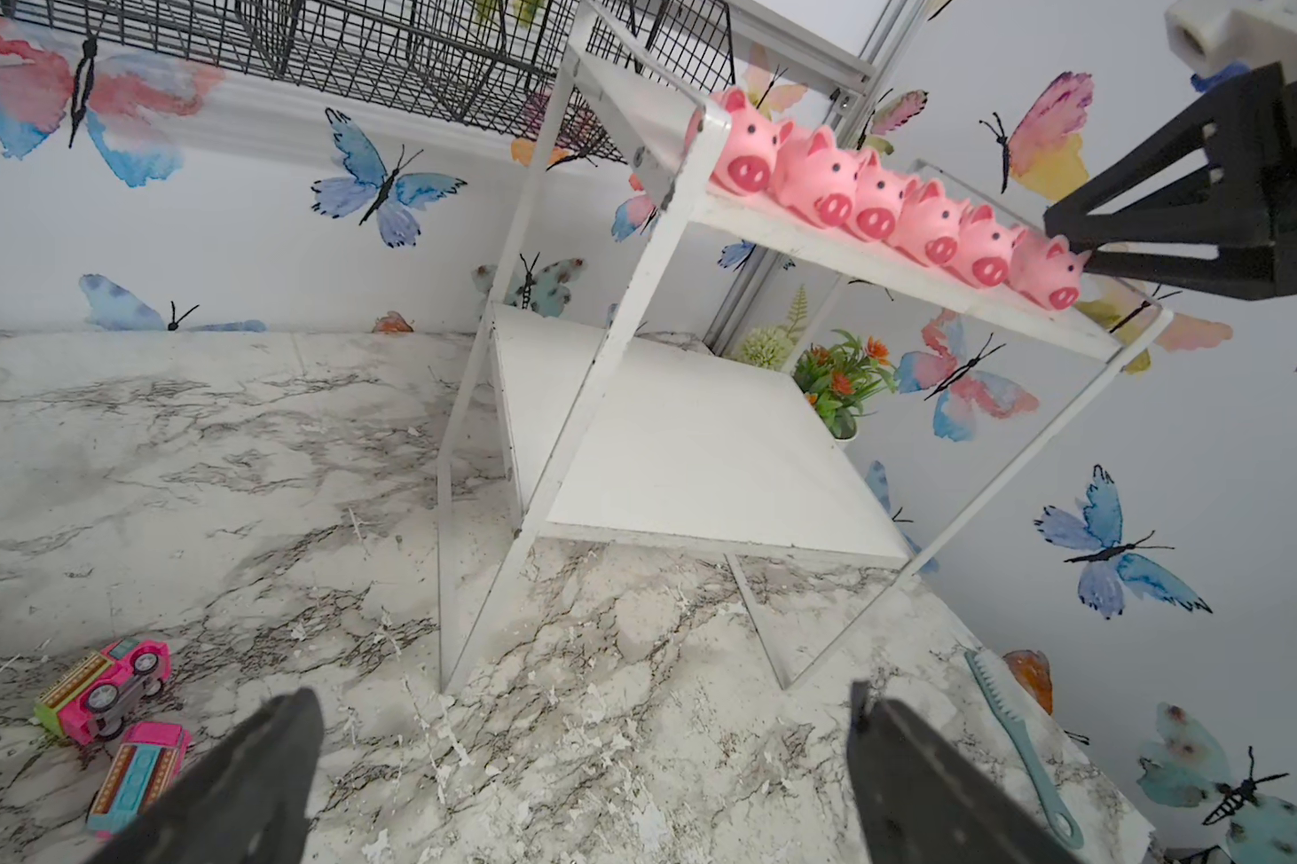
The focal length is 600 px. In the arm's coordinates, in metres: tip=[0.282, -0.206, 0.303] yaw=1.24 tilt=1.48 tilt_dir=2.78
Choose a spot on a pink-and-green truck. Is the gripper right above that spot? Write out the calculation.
Pink-and-green truck: pixel (109, 688)
Spot straight below the gripper: below the image
Gap right in the image ≈ -0.149 m
Gap up in the image ≈ 0.121 m
Image right, in the arm's axes = (cos(yaw), sin(yaw)) = (cos(1.24), sin(1.24)) = (0.325, 0.946)
Image up, in the arm's axes = (-sin(yaw), cos(yaw)) = (-0.946, 0.325)
Move = gap right × image right + gap up × image up = -0.149 × (0.325, 0.946) + 0.121 × (-0.946, 0.325) = (-0.163, -0.102) m
Goal = tip + move = (0.282, -0.206) + (-0.163, -0.102) = (0.119, -0.308) m
Distance to move = √((-0.163)² + (-0.102)²) = 0.192 m
Lined up (within 0.02 m)? 0.192 ≥ 0.02, so no
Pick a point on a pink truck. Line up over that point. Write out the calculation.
Pink truck: pixel (139, 775)
Spot straight below the gripper: below the image
Gap right in the image ≈ -0.115 m
Gap up in the image ≈ 0.086 m
Image right, in the arm's axes = (cos(yaw), sin(yaw)) = (cos(1.24), sin(1.24)) = (0.325, 0.946)
Image up, in the arm's axes = (-sin(yaw), cos(yaw)) = (-0.946, 0.325)
Move = gap right × image right + gap up × image up = -0.115 × (0.325, 0.946) + 0.086 × (-0.946, 0.325) = (-0.119, -0.081) m
Goal = tip + move = (0.282, -0.206) + (-0.119, -0.081) = (0.163, -0.287) m
Distance to move = √((-0.119)² + (-0.081)²) = 0.144 m
Lined up to begin with (within 0.02 m)? 0.144 ≥ 0.02, so no
